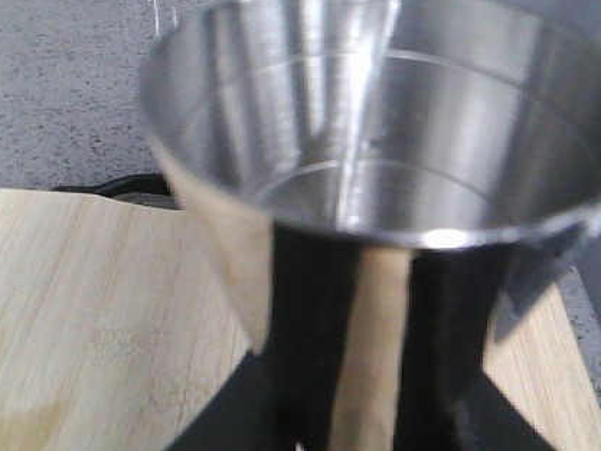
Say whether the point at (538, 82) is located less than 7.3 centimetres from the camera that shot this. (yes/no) No
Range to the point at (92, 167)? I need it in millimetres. Roughly 332 millimetres
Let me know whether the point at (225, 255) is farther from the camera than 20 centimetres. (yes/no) No
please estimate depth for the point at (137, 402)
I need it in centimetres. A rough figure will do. Roughly 22 centimetres
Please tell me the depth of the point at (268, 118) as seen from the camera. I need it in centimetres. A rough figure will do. Roughly 11 centimetres
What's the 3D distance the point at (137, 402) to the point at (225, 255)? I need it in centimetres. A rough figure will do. Roughly 16 centimetres
